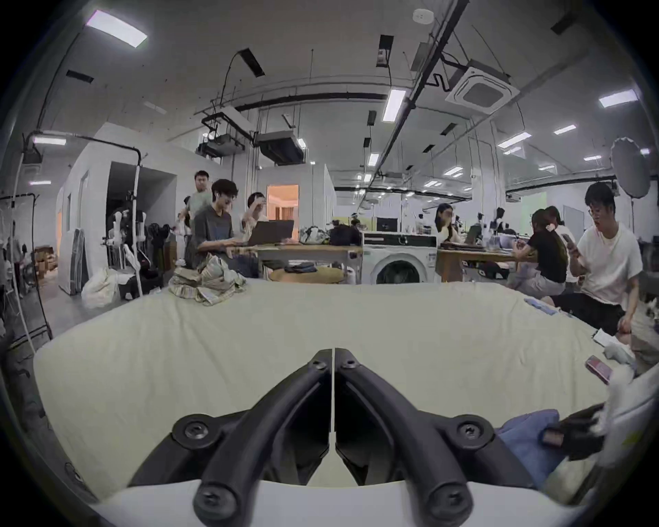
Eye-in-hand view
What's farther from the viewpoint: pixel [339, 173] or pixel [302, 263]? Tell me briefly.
Pixel [339, 173] is the farther one.
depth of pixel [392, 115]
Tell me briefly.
10.6 feet.
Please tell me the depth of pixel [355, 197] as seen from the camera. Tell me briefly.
Estimated at 26.0 feet.
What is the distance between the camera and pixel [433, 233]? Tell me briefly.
It's roughly 5.2 feet from the lens.
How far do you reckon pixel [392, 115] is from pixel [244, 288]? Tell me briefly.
About 14.5 feet apart.
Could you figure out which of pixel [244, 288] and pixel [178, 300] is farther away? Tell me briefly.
The more distant is pixel [244, 288].
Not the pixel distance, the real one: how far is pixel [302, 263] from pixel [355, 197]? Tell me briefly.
Just about 21.5 feet.
